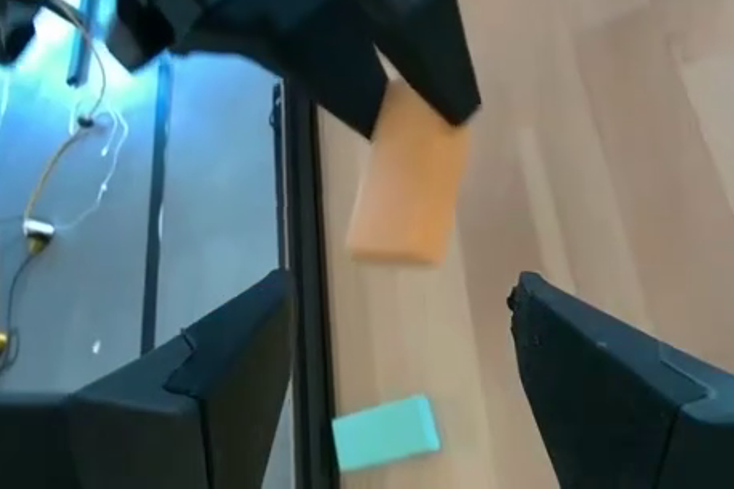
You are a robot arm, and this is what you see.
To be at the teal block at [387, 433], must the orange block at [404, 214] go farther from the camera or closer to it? farther
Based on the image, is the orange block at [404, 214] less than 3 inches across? yes
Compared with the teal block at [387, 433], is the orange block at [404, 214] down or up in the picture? up
